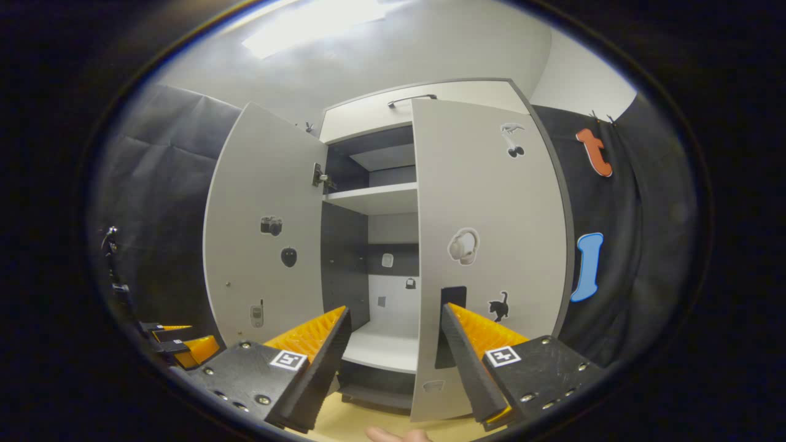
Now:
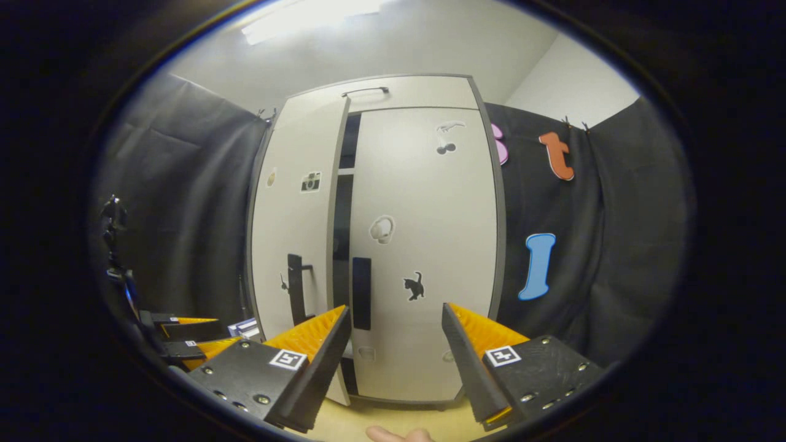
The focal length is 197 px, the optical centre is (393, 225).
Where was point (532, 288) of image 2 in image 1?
[582, 289]
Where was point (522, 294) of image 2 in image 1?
[574, 296]
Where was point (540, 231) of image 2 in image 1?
[589, 231]
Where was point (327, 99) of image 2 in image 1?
[372, 109]
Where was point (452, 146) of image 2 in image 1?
[520, 149]
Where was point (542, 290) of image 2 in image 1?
[592, 291]
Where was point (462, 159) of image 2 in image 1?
[527, 165]
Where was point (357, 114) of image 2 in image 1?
[410, 124]
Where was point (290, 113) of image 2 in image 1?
[333, 125]
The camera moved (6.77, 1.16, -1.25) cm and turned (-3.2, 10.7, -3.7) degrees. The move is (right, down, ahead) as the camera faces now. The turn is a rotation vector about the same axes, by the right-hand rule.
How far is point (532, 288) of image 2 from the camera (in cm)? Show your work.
Match in image 1: (582, 289)
Lens distortion: too large to triangulate
Depth by eye ≈ 64.4 cm
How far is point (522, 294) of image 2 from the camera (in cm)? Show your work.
Match in image 1: (574, 296)
Lens distortion: too large to triangulate
Depth by eye ≈ 65.8 cm
